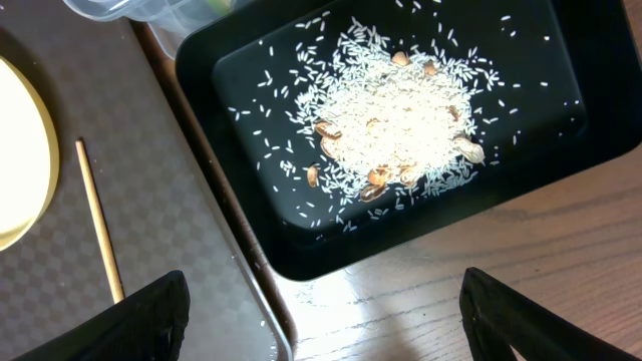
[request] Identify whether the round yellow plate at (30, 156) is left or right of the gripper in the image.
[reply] left
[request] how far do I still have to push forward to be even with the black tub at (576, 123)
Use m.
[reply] 0.170 meters
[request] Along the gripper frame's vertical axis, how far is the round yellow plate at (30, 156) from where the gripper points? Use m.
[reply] down 0.024 meters
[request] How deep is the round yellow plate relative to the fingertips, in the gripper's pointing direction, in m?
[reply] 0.179 meters
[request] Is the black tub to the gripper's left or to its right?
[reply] right
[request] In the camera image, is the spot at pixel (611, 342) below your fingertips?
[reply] yes
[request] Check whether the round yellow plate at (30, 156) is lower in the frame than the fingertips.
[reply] no
